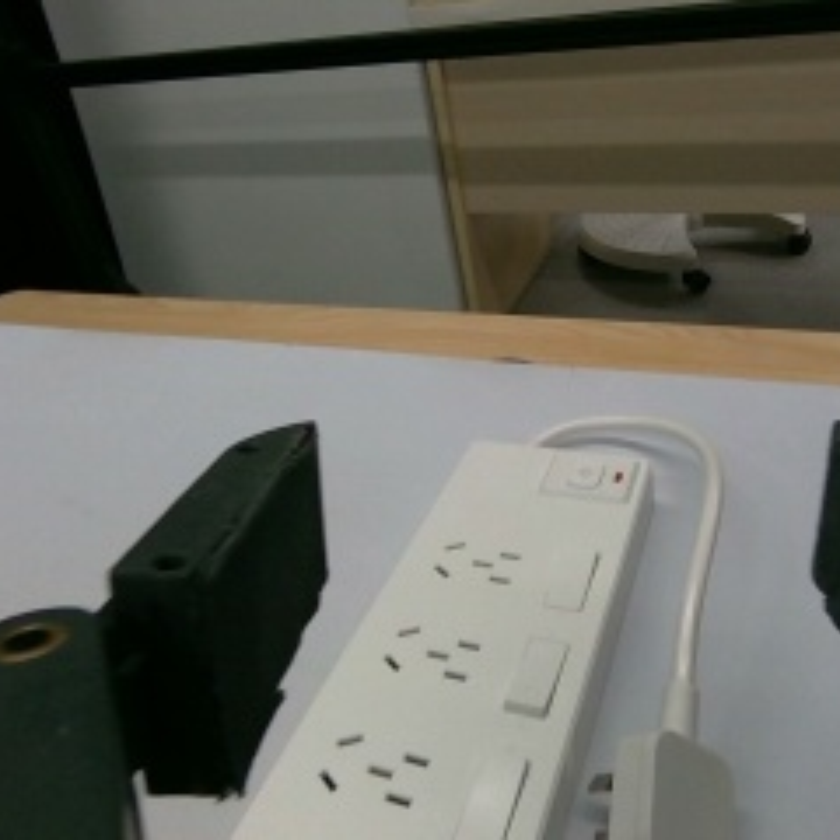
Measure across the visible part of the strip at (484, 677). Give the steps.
Real span: about 8.9 cm
Endpoints: (372, 609), (587, 741)
Apparent span = sqrt((587 - 372)^2 + (741 - 609)^2) = 252 px
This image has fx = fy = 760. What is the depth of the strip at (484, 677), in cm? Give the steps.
Distance = focal length * real span / apparent span = 760 * 8.9 / 252 = 26.8 cm
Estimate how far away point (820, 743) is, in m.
0.241
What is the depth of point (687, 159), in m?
1.395
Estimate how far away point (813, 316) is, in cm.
170.5
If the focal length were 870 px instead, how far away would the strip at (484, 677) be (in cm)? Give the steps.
Distance = focal length * real span / apparent span = 870 * 8.9 / 252 = 30.7 cm
